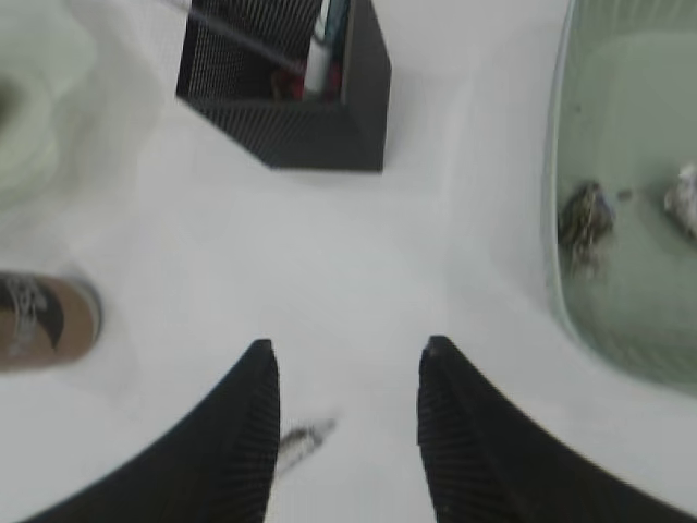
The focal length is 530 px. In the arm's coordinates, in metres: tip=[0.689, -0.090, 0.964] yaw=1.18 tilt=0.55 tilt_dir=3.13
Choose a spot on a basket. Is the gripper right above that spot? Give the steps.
Basket: at (565, 317)
Where the gripper would land: (410, 311)
Error right in the image ≈ 0.063 m
Error up in the image ≈ 0.002 m
Image right, in the arm's axes = (cos(yaw), sin(yaw)) = (cos(1.18), sin(1.18)) = (0.381, 0.925)
Image up, in the arm's axes = (-sin(yaw), cos(yaw)) = (-0.925, 0.381)
Move = error right × image right + error up × image up = 0.063 × (0.381, 0.925) + 0.002 × (-0.925, 0.381) = (0.022, 0.059) m
Target = tip + move = (0.689, -0.090) + (0.022, 0.059) = (0.711, -0.031) m
Length of the move = √(0.022² + 0.059²) = 0.063 m
Lined up (within 0.02 m)? 0.063 ≥ 0.02, so no
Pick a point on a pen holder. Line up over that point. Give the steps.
Pen holder: at (294, 120)
Where the gripper would land: (410, 311)
Error right in the image ≈ -0.043 m
Error up in the image ≈ 0.086 m
Image right, in the arm's axes = (cos(yaw), sin(yaw)) = (cos(1.18), sin(1.18)) = (0.381, 0.925)
Image up, in the arm's axes = (-sin(yaw), cos(yaw)) = (-0.925, 0.381)
Move = error right × image right + error up × image up = -0.043 × (0.381, 0.925) + 0.086 × (-0.925, 0.381) = (-0.096, -0.007) m
Target = tip + move = (0.689, -0.090) + (-0.096, -0.007) = (0.593, -0.097) m
Length of the move = √((-0.096)² + (-0.007)²) = 0.096 m
Lined up to begin with (within 0.02 m)? 0.096 ≥ 0.02, so no
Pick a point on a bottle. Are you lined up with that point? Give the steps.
Bottle: at (44, 319)
Where the gripper would land: (410, 311)
Error right in the image ≈ -0.188 m
Error up in the image ≈ -0.002 m
Image right, in the arm's axes = (cos(yaw), sin(yaw)) = (cos(1.18), sin(1.18)) = (0.381, 0.925)
Image up, in the arm's axes = (-sin(yaw), cos(yaw)) = (-0.925, 0.381)
Move = error right × image right + error up × image up = -0.188 × (0.381, 0.925) + (-0.002) × (-0.925, 0.381) = (-0.070, -0.175) m
Target = tip + move = (0.689, -0.090) + (-0.070, -0.175) = (0.619, -0.265) m
Length of the move = √((-0.070)² + (-0.175)²) = 0.188 m
Lined up (within 0.02 m)? 0.188 ≥ 0.02, so no
